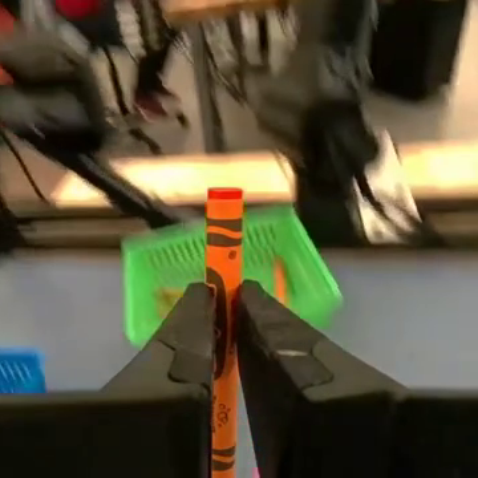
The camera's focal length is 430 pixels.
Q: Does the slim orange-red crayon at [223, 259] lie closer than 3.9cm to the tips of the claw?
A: Yes
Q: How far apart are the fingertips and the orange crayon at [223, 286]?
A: 13mm
